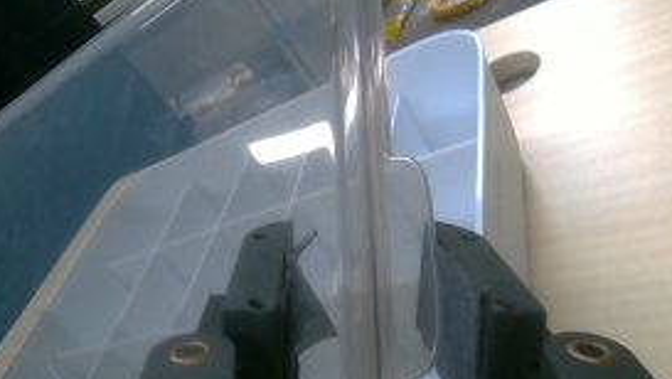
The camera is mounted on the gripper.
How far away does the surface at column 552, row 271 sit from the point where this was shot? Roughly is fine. 26 cm from the camera.
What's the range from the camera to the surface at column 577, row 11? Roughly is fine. It's 40 cm away.
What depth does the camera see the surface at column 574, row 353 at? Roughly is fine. Roughly 7 cm from the viewpoint.
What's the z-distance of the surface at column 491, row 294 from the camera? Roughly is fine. Estimated at 8 cm.
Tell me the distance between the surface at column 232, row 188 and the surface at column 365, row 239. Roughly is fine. It's about 12 cm.
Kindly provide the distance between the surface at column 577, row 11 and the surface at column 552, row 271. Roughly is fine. The distance is about 23 cm.
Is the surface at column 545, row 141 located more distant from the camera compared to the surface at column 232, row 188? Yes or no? yes
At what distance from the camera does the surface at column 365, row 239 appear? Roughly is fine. The camera is 9 cm from the surface at column 365, row 239.
